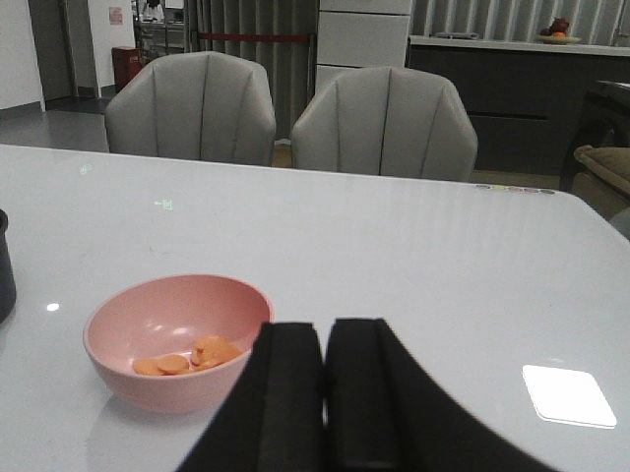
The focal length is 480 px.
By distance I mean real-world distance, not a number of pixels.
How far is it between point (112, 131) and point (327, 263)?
1.03 m

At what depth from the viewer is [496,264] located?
60.4 centimetres

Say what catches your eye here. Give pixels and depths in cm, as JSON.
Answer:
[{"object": "pink bowl", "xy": [177, 339], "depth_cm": 40.9}, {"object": "ham", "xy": [177, 363], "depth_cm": 38.4}]

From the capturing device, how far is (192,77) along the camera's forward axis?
1.45 meters

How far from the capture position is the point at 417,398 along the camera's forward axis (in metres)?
0.08

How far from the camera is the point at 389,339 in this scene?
10.5cm

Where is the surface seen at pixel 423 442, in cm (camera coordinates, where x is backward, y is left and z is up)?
(-7.1, -1.6, -3.2)

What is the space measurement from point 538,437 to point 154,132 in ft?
4.36

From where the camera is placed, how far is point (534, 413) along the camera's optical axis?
0.37m

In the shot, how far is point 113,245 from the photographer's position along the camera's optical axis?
596mm

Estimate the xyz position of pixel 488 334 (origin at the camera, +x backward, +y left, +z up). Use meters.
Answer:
(-0.462, -0.167, -0.104)

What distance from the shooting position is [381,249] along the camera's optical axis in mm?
626

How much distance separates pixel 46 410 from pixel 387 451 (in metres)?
0.35

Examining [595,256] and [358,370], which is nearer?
[358,370]

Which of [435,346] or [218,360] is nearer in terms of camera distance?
[218,360]

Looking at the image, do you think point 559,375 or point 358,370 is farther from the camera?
point 559,375

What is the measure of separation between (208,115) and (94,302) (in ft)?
3.48

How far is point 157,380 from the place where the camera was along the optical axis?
30.2cm
